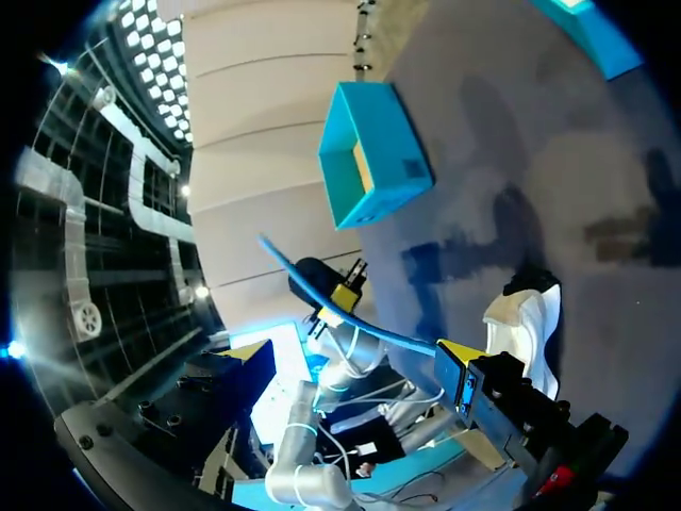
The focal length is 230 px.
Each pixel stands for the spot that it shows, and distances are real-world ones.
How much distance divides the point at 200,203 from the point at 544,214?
2.050 meters

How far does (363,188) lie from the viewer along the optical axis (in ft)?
2.560

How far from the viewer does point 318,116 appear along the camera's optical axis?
1.941 m

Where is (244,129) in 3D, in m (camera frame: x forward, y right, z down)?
(1.721, -1.091, -1.301)

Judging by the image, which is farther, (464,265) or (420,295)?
(420,295)

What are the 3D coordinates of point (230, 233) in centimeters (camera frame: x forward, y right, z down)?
(165.8, -104.6, -23.7)

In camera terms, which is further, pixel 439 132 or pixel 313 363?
pixel 313 363

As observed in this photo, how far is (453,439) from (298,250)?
2.560m

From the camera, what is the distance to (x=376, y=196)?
0.439 m

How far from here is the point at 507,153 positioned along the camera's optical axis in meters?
0.248

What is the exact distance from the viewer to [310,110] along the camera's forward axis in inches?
73.82

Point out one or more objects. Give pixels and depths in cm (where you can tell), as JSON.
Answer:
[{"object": "shoe", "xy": [529, 319], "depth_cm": 20.1}, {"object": "insole", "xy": [319, 296]}]

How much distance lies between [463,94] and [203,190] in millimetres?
1979

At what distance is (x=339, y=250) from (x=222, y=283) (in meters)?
1.100

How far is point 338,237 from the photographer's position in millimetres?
1973

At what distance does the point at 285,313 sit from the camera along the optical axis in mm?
1945

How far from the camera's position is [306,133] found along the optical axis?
192.7 centimetres

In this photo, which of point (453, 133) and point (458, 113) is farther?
point (453, 133)
